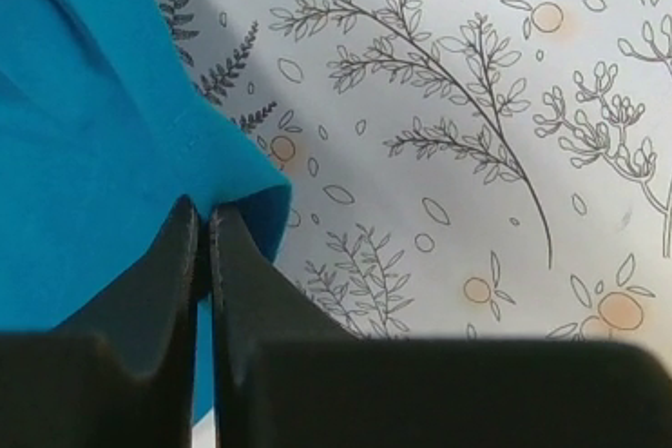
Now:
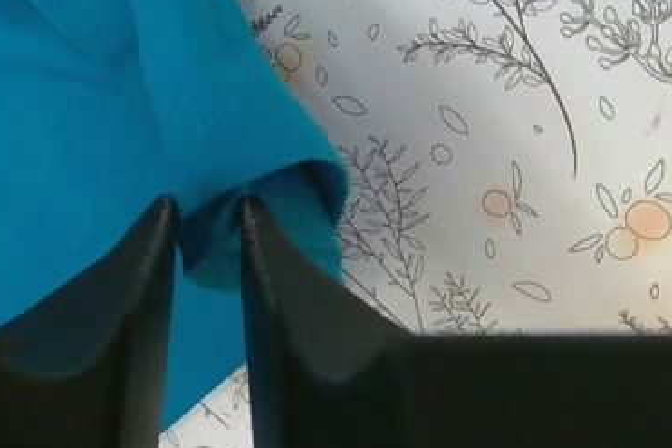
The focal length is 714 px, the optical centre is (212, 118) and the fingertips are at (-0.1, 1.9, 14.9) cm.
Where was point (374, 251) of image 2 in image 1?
[362, 331]
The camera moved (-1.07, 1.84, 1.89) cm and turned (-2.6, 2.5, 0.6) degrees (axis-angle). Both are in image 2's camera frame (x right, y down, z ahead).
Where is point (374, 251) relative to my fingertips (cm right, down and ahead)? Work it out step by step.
Same point in image 1: (362, 331)
Lens distortion: small
Corrected for the turn = (362, 331) rotated by (2.6, -2.5, -0.6) degrees = (330, 293)
Disparity in x = 330 − 374 = -44 px
Pixels from centre = 330 − 212 = 118 px
Depth = (focal length × move right − pixels from centre × move ahead) ÷ disparity = (714 × (-1.07) − 118 × 1.89) ÷ (-44) = (-763.98 − 223.02) ÷ (-44) = -987 ÷ (-44) = 22.4 cm
Right of the camera = (x − centre x) × depth ÷ focal length = (374 − 212) × 22.4 ÷ 714 = 5.1 cm
Down from the camera = (y − centre y) × depth ÷ focal length = (251 − 118) × 22.4 ÷ 714 = 4.2 cm
From the fingertips = (right, down, depth) − fingertips = (5.1, 4.2, 22.4) − (-0.1, 1.9, 14.9) = (5.2, 2.3, 7.5) cm
If I closed now, would that point be between the fingertips? no
